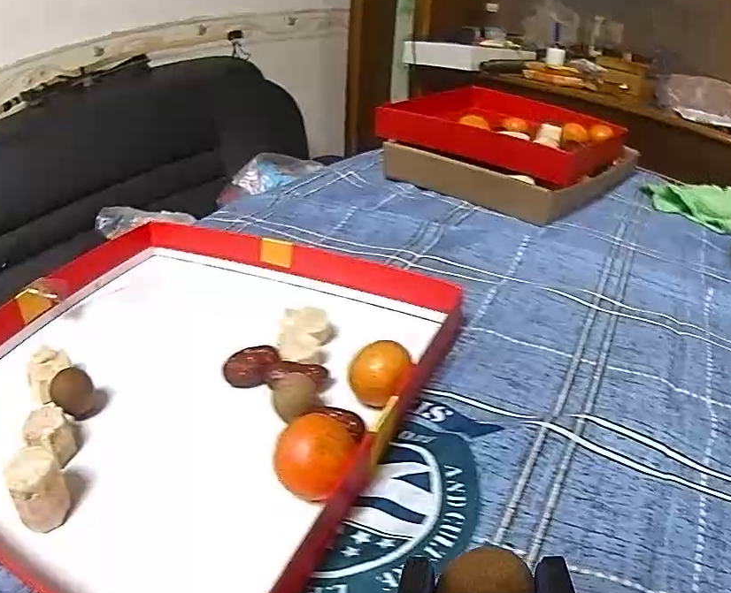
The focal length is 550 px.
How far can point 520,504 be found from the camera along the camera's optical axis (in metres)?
0.214

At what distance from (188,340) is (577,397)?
22.6 centimetres

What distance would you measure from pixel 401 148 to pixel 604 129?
0.915ft

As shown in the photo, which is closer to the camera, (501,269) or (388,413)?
(388,413)

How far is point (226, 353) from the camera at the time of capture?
303mm

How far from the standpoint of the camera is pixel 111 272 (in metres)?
0.385

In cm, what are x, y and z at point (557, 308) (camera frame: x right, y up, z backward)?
(13.1, -0.6, -36.2)

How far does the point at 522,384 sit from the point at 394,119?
15.90 inches

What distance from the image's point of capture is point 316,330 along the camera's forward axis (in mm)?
303

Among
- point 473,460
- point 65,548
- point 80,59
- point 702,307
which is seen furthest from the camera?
point 80,59

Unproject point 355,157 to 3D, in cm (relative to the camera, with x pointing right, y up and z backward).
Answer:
(-1.7, 17.5, -67.0)

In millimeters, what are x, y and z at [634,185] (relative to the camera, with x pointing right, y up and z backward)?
(340, 164, -651)

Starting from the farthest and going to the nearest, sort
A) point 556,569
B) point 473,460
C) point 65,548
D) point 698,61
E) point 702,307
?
1. point 698,61
2. point 702,307
3. point 473,460
4. point 65,548
5. point 556,569

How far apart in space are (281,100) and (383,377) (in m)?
1.298

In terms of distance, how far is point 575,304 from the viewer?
36.7 centimetres

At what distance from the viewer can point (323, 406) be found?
0.267 metres

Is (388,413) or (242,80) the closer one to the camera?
(388,413)

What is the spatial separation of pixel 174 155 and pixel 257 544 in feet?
3.889

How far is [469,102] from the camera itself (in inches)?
29.71

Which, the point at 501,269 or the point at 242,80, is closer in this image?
the point at 501,269

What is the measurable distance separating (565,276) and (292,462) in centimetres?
28.2

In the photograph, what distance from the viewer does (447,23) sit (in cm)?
125.7

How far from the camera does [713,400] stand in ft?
0.893
